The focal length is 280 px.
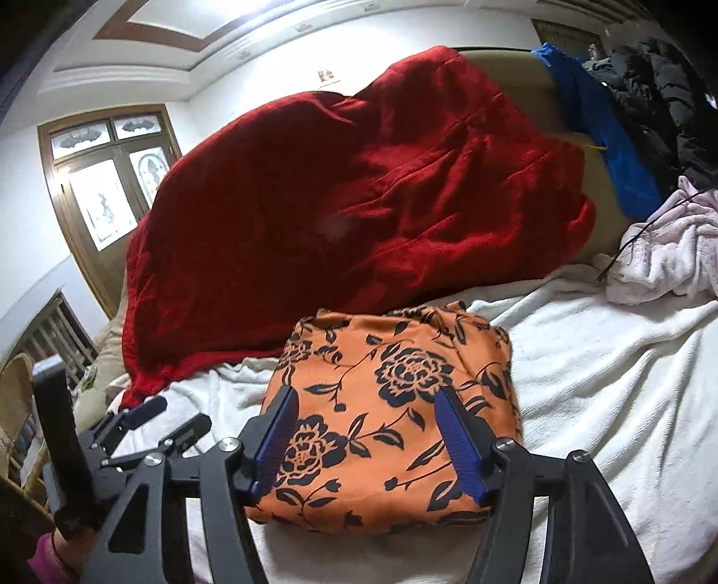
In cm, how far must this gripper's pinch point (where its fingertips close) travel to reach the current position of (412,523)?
12.2

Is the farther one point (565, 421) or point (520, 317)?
point (520, 317)

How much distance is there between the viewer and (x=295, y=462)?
225 mm

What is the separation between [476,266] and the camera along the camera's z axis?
1.301 feet

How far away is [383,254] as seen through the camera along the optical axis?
46.7 cm

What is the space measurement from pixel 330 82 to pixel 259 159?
145.66 inches

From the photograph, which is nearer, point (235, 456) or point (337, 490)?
point (235, 456)

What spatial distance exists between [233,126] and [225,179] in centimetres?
14.7

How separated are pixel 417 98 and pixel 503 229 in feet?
1.149

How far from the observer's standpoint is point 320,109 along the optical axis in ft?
1.617

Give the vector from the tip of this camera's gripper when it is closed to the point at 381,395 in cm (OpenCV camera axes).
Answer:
(1.6, 4.2, 13.5)

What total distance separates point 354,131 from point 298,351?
1.594 ft

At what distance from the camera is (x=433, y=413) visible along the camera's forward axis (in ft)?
0.743

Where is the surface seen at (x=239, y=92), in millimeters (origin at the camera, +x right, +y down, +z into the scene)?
(-1887, -3364, 2827)

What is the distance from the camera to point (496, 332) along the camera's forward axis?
29.9cm

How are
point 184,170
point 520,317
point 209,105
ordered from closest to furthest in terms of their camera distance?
point 520,317 → point 184,170 → point 209,105

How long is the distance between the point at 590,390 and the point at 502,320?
0.159 metres

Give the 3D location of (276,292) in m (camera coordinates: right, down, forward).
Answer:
(-0.168, -0.044, 0.505)

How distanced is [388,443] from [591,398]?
0.203 m

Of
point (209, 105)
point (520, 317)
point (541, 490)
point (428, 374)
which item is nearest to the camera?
point (541, 490)

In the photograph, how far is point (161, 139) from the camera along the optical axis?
244.5 centimetres

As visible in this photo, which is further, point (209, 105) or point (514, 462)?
point (209, 105)

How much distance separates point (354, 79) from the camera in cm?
274.4

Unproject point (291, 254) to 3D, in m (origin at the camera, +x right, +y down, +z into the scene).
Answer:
(-0.139, -0.115, 0.502)

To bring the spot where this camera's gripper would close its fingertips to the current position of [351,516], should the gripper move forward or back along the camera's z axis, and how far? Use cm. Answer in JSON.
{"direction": "forward", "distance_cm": 3.8}

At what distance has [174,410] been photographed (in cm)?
45.1

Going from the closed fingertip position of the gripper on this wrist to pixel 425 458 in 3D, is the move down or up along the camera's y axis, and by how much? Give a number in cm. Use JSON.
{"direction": "down", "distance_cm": 7.7}
